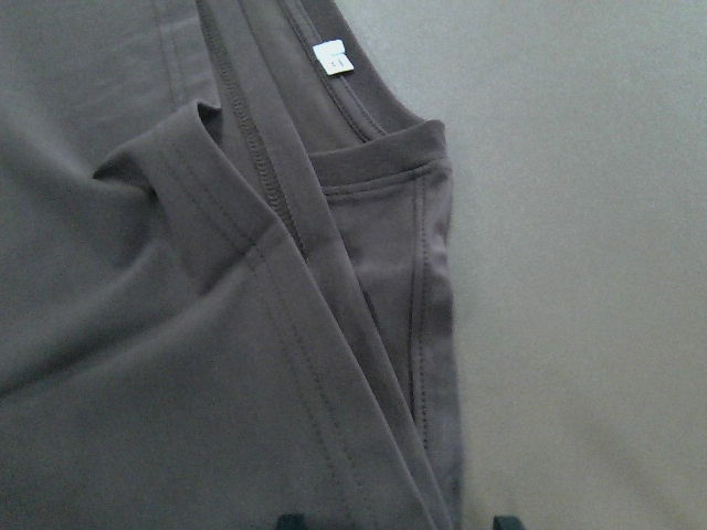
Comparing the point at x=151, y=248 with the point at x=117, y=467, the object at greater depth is the point at x=151, y=248.
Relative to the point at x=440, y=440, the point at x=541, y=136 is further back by 4.2 cm.
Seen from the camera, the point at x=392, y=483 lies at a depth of 15.7 cm.
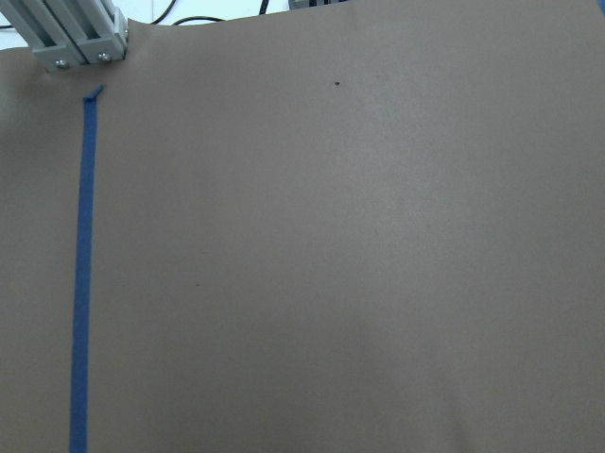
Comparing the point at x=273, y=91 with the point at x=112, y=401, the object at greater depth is the point at x=273, y=91.
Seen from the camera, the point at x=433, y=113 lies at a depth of 31.6 cm.
